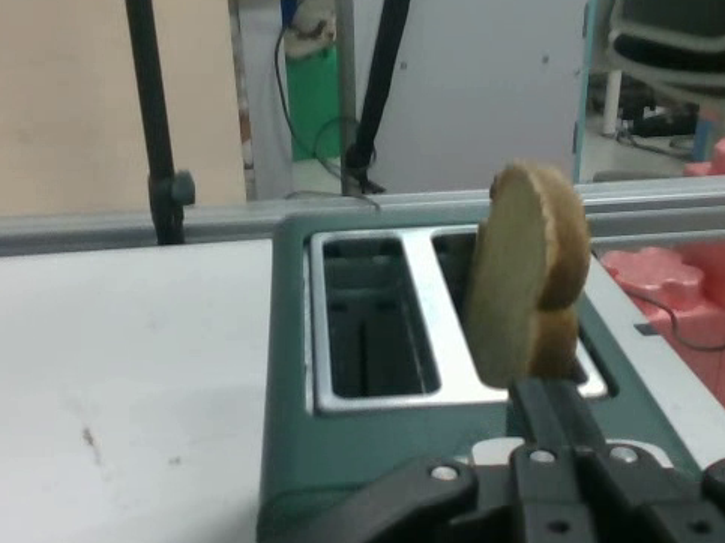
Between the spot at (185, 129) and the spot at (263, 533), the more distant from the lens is the spot at (185, 129).
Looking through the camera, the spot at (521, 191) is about 33 centimetres away.
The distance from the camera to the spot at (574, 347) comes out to 30 centimetres.
